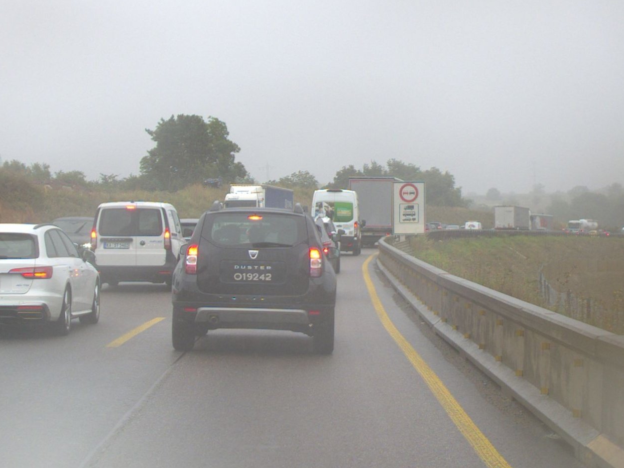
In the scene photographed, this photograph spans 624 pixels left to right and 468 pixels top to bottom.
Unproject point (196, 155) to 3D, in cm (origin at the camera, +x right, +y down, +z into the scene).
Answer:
(-122, -82, 1806)

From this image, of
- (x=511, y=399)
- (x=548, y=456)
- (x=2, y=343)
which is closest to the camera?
(x=548, y=456)

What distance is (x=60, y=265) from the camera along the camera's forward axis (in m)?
20.2

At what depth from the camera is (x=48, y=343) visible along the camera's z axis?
2020 cm

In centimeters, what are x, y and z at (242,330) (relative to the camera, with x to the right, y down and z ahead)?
(-74, 103, 1814)

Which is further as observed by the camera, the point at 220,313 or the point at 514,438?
the point at 220,313

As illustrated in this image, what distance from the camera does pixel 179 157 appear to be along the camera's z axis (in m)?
18.0

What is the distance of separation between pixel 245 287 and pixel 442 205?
46426 mm

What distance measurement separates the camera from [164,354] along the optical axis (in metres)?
18.1

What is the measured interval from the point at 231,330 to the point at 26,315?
3.13 metres

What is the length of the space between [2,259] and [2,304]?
1.80ft

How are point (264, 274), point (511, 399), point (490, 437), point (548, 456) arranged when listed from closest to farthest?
1. point (548, 456)
2. point (490, 437)
3. point (511, 399)
4. point (264, 274)

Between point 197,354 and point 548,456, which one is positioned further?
point 197,354

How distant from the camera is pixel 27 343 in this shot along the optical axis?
65.9ft

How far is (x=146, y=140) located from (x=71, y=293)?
3.18 m

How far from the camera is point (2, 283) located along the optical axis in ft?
66.0

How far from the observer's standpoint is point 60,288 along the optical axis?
66.4ft

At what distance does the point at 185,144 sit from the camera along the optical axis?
18.1 m

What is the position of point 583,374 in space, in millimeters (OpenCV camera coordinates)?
(1837, 947, 11581)

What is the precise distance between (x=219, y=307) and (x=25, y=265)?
3.15 meters

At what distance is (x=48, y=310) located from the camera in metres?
20.1

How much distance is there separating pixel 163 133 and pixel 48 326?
3.34 metres

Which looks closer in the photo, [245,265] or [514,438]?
[514,438]
